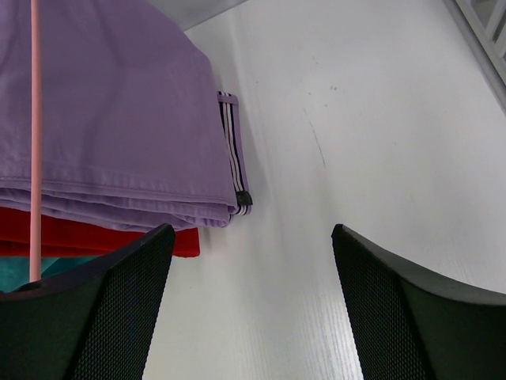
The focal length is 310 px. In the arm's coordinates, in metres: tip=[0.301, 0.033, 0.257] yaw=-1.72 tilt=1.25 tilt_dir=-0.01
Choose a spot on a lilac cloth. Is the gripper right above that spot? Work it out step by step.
Lilac cloth: pixel (136, 153)
Spot straight below the gripper: (338, 267)
Error right in the picture ~ -0.119 m
Error up in the picture ~ 0.077 m
Picture right, in the arm's axes = (cos(yaw), sin(yaw)) = (cos(-1.72), sin(-1.72)) = (-0.149, -0.989)
Picture up, in the arm's axes = (-sin(yaw), cos(yaw)) = (0.989, -0.149)
Move = error right * picture right + error up * picture up = -0.119 * (-0.149, -0.989) + 0.077 * (0.989, -0.149) = (0.094, 0.106) m
New position = tip + move = (0.301, 0.033) + (0.094, 0.106) = (0.395, 0.139) m
Length of the move = sqrt(0.094**2 + 0.106**2) = 0.142 m
Lined up (within 0.02 m)? 0.142 >= 0.02, so no
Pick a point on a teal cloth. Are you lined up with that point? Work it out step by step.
Teal cloth: pixel (14, 268)
Spot straight below the gripper: (338, 267)
Error right in the picture ~ -0.199 m
Error up in the picture ~ -0.012 m
Picture right, in the arm's axes = (cos(yaw), sin(yaw)) = (cos(-1.72), sin(-1.72)) = (-0.149, -0.989)
Picture up, in the arm's axes = (-sin(yaw), cos(yaw)) = (0.989, -0.149)
Move = error right * picture right + error up * picture up = -0.199 * (-0.149, -0.989) + (-0.012) * (0.989, -0.149) = (0.018, 0.199) m
New position = tip + move = (0.301, 0.033) + (0.018, 0.199) = (0.319, 0.232) m
Length of the move = sqrt(0.018**2 + 0.199**2) = 0.200 m
Lined up (within 0.02 m)? 0.200 >= 0.02, so no
